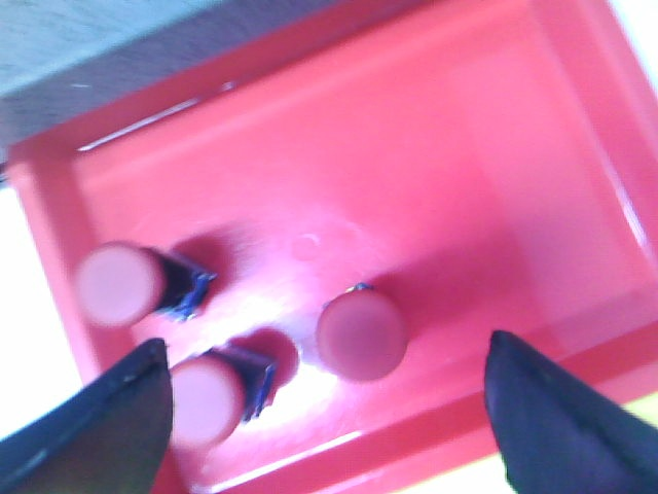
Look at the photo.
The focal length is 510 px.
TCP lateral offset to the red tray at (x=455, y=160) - right: 7.1 centimetres
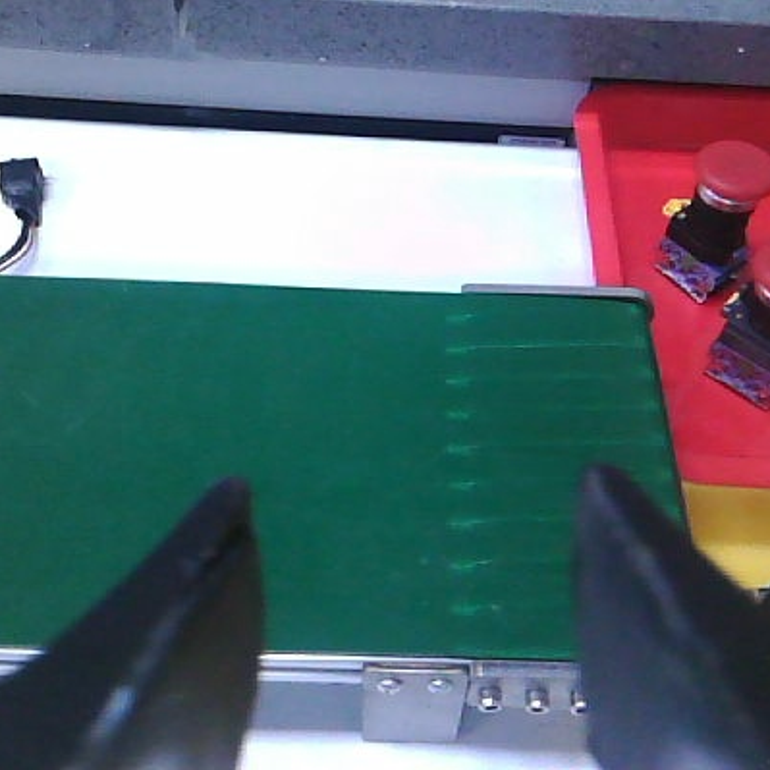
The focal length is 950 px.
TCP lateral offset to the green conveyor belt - left: 14.7 centimetres
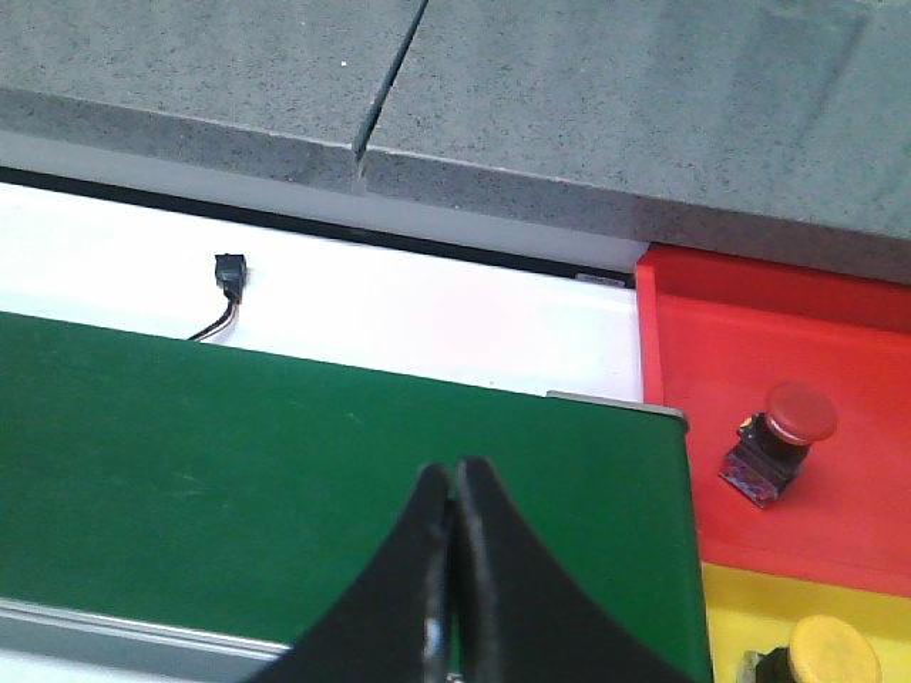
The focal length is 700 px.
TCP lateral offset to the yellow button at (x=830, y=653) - right: 15.7 centimetres
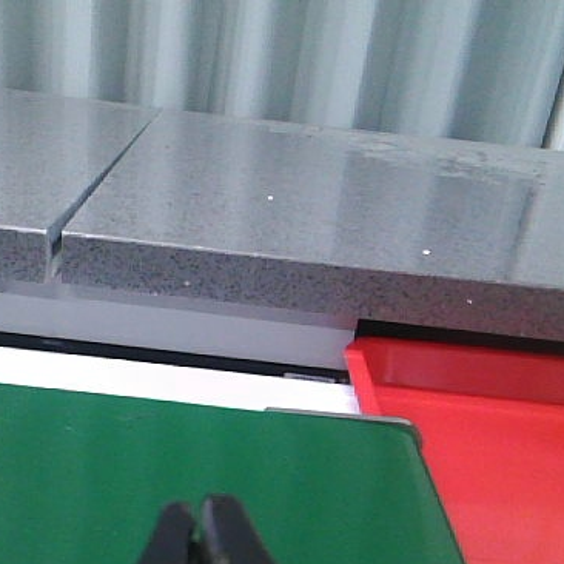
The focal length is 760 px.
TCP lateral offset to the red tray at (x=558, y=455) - right: 22.9 centimetres
